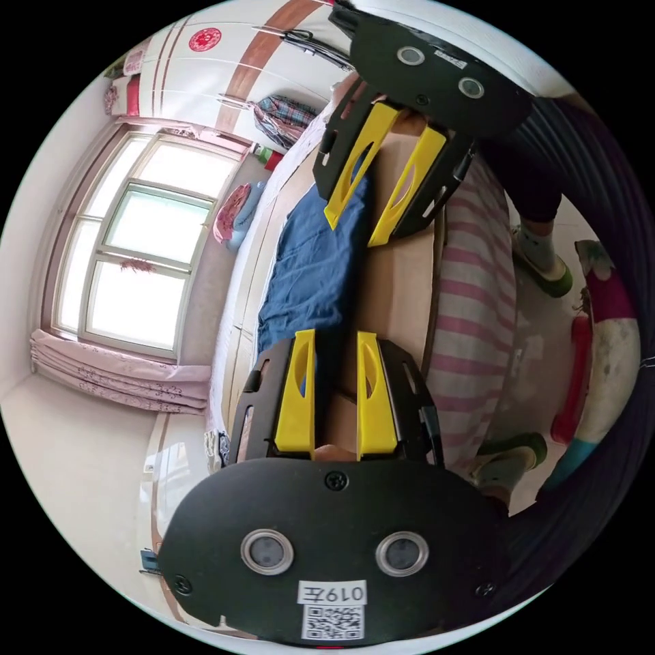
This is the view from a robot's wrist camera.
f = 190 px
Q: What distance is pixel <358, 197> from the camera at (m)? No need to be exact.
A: 0.28m.
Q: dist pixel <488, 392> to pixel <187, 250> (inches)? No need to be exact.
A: 160in.
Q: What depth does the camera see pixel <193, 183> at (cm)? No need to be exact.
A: 245cm.
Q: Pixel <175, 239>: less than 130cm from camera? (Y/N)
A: N.
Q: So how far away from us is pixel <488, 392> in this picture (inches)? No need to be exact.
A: 11in.
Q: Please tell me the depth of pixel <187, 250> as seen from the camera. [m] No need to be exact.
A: 2.69m.
